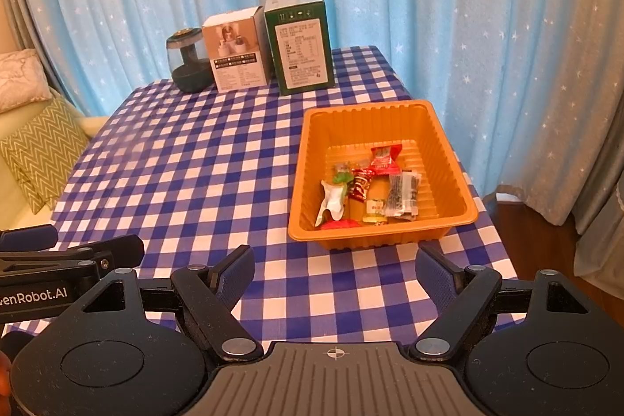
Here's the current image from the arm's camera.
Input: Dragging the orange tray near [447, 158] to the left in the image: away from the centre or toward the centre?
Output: toward the centre
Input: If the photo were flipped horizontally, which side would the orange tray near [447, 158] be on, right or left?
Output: left
